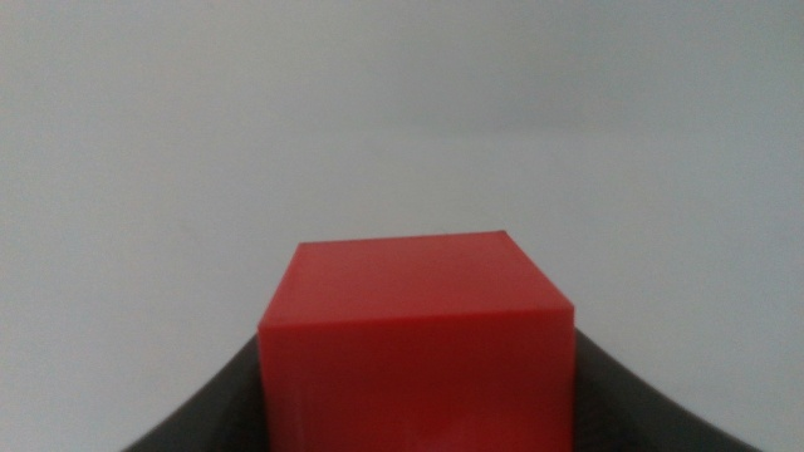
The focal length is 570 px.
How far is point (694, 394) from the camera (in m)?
0.235
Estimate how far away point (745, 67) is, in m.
0.222
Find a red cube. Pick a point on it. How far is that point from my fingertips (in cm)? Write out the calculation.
Where the fingertips would meet: pixel (420, 374), depth ≈ 11.9 cm
Red cube: pixel (417, 332), depth ≈ 9.2 cm
Forward = object depth − fingertip depth = 9.2 − 11.9 = -2.7 cm
Right of the fingertips ≈ -0.1 cm
Down from the fingertips ≈ -1.4 cm
Total distance = √(forward² + right² + down²) = √((-2.7)² + (-0.1)² + (-1.4)²) = 3.0 cm
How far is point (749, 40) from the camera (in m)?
0.221
